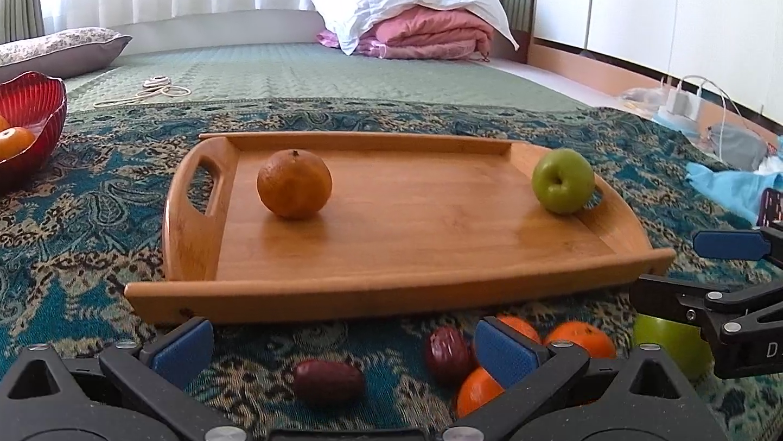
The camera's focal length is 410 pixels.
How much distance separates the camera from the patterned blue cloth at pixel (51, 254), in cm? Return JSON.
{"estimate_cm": 23.3}
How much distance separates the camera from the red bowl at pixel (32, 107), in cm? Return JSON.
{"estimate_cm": 41.1}
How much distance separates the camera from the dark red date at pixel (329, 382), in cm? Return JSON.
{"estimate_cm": 15.7}
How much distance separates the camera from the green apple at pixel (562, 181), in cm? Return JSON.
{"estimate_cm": 30.4}
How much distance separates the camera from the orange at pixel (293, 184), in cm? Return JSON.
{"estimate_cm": 26.7}
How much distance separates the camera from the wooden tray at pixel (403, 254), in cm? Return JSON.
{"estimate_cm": 26.1}
